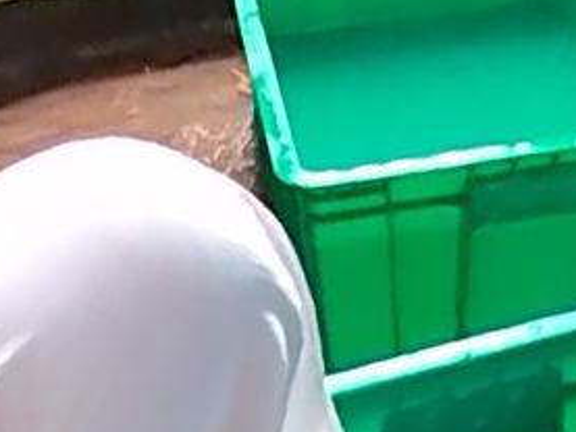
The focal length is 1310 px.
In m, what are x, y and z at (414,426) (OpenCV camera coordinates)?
(0.070, 0.117, 0.720)

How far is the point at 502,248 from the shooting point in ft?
3.080

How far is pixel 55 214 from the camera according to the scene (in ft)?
1.328

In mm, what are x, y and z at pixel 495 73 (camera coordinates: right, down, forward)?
(200, -137, 1254)

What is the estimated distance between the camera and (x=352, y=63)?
1.323 metres

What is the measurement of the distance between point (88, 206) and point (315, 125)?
3.060 ft

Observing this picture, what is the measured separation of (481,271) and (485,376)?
233 millimetres

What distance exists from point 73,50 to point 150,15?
0.151 meters

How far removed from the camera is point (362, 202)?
899 mm

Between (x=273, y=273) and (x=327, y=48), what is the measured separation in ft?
3.005

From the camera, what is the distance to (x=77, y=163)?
418mm

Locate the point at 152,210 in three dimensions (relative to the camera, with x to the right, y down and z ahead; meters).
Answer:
(-0.042, -0.002, 0.414)

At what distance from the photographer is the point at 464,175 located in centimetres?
88.6

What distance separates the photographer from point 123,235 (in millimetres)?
405

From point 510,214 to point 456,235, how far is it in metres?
0.041

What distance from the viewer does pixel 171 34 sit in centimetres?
152.0

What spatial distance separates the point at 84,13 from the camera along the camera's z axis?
5.329ft
